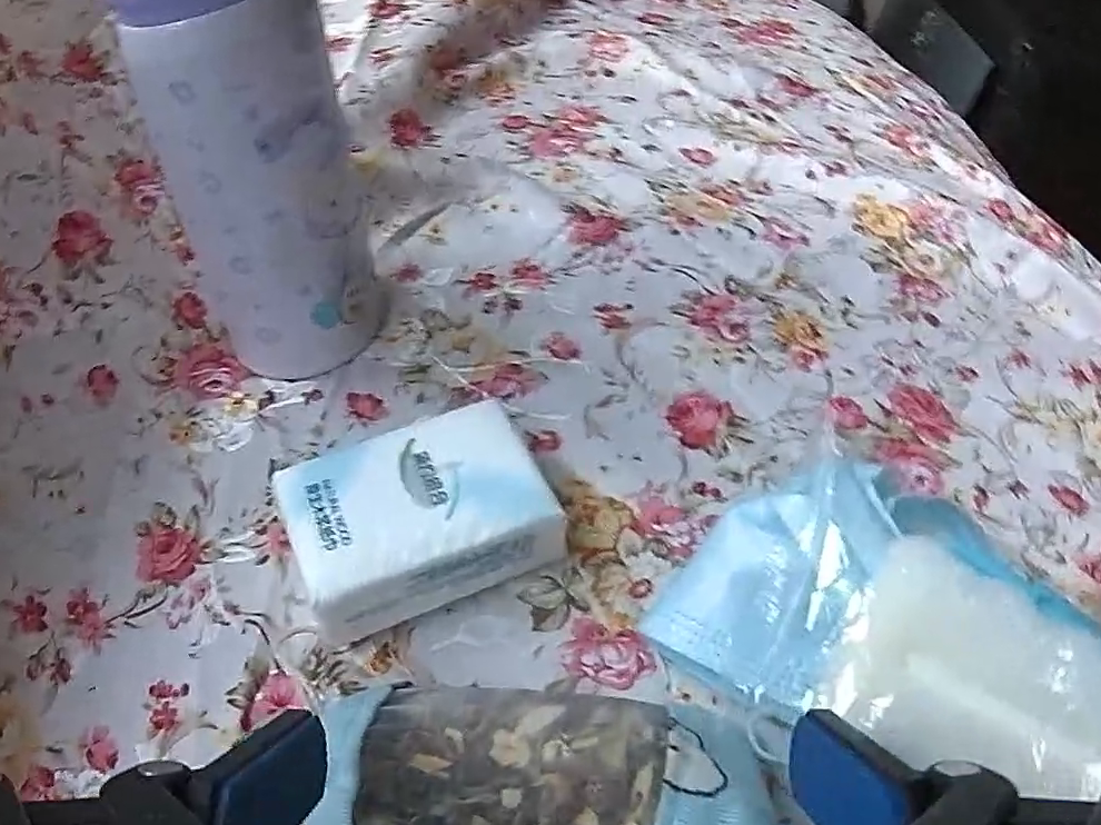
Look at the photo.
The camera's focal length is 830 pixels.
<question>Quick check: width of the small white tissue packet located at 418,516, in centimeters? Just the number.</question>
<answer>7.0</answer>
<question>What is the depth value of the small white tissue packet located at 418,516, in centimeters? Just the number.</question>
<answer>21.5</answer>
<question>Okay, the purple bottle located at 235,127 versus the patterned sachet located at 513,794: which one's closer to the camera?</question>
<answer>patterned sachet</answer>
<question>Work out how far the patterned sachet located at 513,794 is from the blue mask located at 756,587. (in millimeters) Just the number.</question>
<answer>83</answer>
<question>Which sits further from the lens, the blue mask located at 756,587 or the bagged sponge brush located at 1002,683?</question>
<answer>blue mask</answer>
